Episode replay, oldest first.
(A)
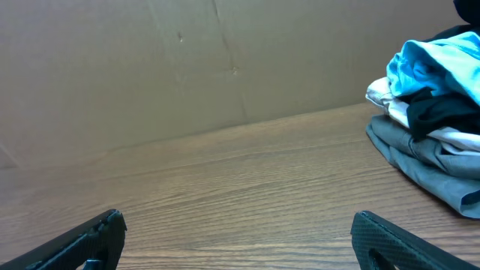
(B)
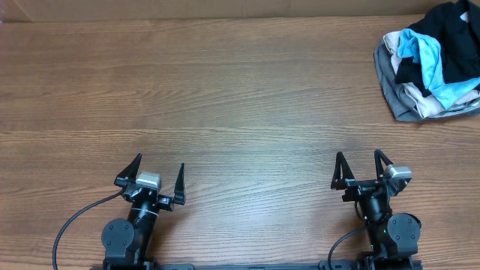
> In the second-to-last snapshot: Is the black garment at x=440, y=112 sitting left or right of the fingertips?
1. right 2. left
1.
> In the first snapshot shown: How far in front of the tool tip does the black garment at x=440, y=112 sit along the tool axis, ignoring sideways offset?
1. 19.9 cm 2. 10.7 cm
1.
